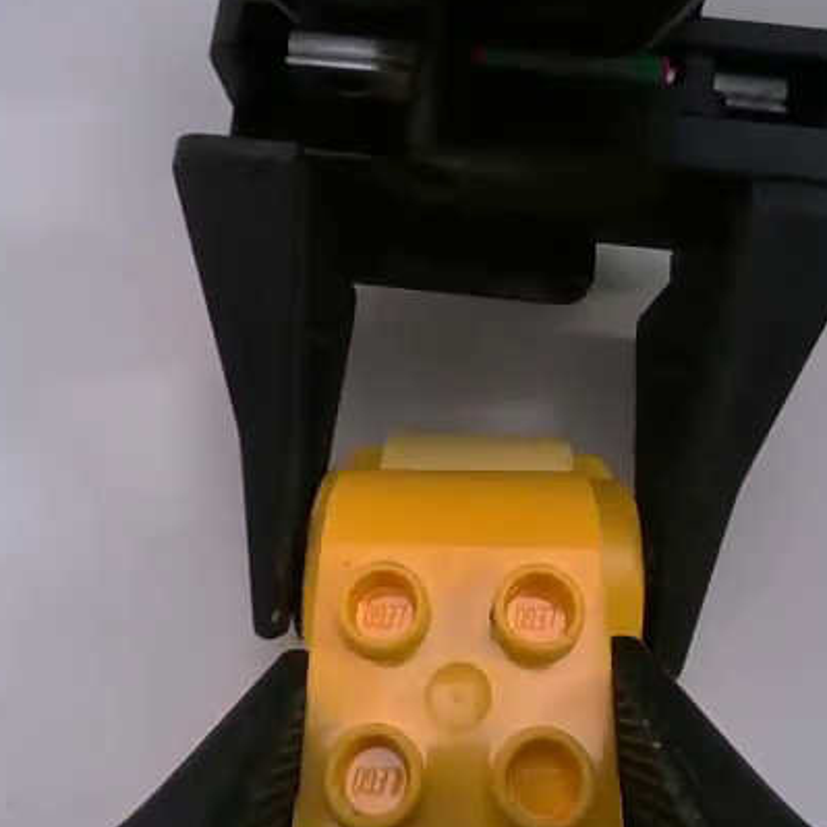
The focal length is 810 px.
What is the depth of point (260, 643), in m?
0.155
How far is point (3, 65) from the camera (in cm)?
24.9
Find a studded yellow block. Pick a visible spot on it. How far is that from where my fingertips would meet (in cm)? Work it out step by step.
Where the fingertips would meet: pixel (459, 689), depth ≈ 9.5 cm
Studded yellow block: pixel (475, 575), depth ≈ 8.9 cm
Ahead = object depth − fingertip depth = 8.9 − 9.5 = -0.6 cm
Right of the fingertips ≈ 0.2 cm
Down from the fingertips ≈ -1.5 cm
Straight-line distance = √(ahead² + right² + down²) = √((-0.6)² + 0.2² + (-1.5)²) = 1.6 cm
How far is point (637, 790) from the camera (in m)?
0.074
